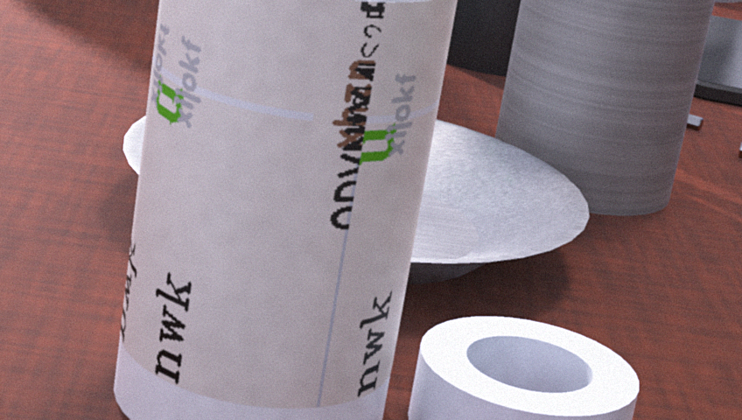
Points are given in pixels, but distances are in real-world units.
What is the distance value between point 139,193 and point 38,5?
1.196 feet

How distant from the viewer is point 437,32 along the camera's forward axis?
1.274ft

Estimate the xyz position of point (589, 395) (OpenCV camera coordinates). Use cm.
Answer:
(5.2, 4.5, 42.4)

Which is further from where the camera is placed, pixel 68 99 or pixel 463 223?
pixel 68 99

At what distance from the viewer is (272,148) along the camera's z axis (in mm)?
380

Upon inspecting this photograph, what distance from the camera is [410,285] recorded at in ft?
1.72

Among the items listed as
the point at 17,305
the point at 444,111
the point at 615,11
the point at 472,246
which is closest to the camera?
the point at 17,305

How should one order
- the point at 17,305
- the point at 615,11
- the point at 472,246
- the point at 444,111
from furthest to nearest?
the point at 444,111 → the point at 615,11 → the point at 472,246 → the point at 17,305

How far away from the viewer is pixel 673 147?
61.7 cm

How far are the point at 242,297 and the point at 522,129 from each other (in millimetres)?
242

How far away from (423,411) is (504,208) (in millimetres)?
154

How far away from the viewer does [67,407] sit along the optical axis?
1.372 ft

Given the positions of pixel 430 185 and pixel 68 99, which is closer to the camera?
pixel 430 185

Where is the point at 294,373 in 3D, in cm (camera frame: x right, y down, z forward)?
(-1.7, 3.7, 39.9)

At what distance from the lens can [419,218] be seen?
567mm

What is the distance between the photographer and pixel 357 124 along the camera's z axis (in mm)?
381

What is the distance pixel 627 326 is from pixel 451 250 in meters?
0.06

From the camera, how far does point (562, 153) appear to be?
1.990 feet

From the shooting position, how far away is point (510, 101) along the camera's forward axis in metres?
0.62

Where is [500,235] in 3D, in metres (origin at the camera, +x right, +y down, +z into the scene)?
(0.040, 0.008, 0.553)

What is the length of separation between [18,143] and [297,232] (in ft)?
0.74

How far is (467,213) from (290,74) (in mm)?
210

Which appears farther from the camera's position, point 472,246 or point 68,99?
point 68,99
